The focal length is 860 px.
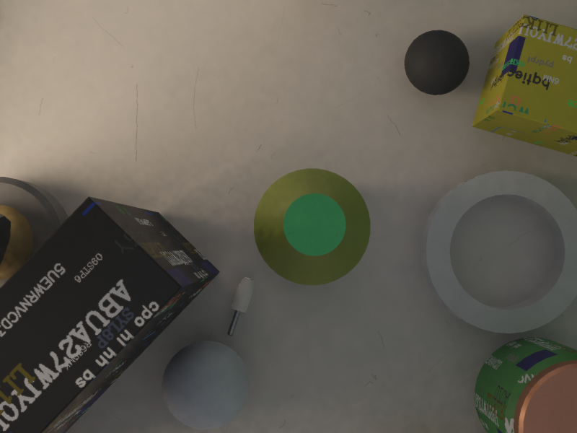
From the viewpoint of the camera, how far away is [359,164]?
596 mm

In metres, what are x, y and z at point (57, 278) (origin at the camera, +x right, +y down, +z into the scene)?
(-0.104, 0.028, 0.389)

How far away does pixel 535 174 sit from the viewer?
1.953ft

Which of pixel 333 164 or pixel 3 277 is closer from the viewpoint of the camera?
pixel 3 277

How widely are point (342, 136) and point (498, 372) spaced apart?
18.7cm

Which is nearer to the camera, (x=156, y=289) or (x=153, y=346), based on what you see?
(x=156, y=289)

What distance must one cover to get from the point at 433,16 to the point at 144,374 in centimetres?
31.7

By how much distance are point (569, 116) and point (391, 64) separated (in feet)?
0.435

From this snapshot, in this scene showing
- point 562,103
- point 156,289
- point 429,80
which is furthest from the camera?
point 429,80

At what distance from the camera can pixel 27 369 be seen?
388 millimetres

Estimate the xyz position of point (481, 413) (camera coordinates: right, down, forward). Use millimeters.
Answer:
(127, 129, 567)

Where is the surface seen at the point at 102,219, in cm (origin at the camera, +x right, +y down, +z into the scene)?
(-8.4, 0.1, 39.0)

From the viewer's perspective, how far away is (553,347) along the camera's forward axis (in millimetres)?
529

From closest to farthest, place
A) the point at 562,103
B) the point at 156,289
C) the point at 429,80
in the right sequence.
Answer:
the point at 156,289
the point at 562,103
the point at 429,80

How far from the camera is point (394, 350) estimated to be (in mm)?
592

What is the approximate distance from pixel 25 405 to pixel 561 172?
1.270 ft

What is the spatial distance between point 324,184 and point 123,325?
0.427 ft

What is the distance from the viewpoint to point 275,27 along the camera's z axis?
0.599 m

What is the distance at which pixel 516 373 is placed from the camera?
1.683 ft

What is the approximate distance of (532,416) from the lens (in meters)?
0.481

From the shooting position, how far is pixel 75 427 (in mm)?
591

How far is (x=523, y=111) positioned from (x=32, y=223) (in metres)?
0.317
